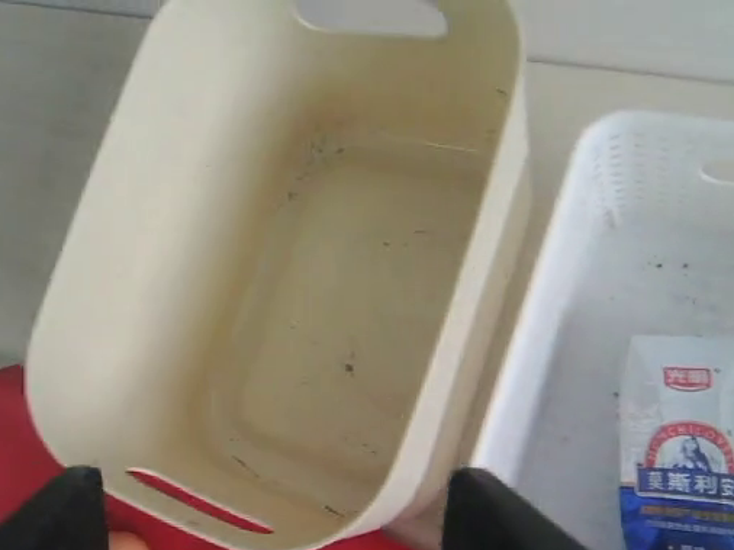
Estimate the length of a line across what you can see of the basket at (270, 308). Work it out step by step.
Real size: about 19.8 cm
Opposite edges: (85, 191), (496, 312)
Size in pixels = sqrt((496 - 85)^2 + (312 - 191)^2) = 428 px
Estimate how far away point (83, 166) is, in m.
0.53
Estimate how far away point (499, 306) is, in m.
0.36
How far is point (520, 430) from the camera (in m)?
0.33
